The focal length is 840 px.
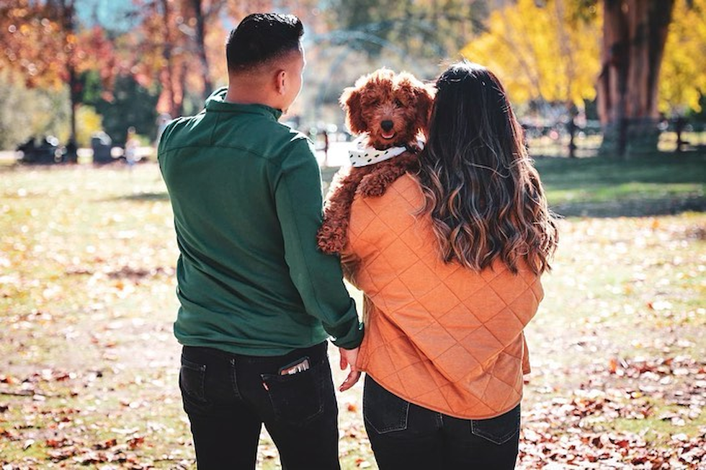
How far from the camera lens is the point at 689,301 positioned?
8.87m

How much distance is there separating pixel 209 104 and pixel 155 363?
4.87 m

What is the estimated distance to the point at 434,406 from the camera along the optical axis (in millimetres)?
2797

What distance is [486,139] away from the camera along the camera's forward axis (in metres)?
2.81

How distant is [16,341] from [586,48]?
130ft

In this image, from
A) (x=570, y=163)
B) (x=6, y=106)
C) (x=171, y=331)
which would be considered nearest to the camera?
(x=171, y=331)

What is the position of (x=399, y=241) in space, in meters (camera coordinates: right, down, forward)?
(0.15, 0.02, 2.79)

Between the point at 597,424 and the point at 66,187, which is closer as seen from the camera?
the point at 597,424

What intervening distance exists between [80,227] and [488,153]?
46.7 ft

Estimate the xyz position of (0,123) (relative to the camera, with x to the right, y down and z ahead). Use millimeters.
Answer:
(-19305, -6093, 45938)

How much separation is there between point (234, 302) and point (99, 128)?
55371mm

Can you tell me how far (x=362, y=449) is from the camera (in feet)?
17.9

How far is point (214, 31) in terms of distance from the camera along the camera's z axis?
1750 inches

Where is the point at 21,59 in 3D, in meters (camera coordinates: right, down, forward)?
(-14.27, -7.55, 36.09)

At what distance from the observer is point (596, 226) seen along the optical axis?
46.9 ft

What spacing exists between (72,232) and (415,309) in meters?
13.5

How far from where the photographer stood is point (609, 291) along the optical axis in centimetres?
956

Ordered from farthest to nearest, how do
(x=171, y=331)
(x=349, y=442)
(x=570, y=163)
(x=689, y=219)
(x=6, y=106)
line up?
(x=6, y=106) > (x=570, y=163) > (x=689, y=219) > (x=171, y=331) > (x=349, y=442)

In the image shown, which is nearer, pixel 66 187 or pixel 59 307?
pixel 59 307

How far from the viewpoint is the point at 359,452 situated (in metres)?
5.40

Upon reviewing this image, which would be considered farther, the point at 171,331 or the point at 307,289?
the point at 171,331

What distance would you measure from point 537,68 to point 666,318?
36.9m

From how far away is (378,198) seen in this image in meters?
2.83
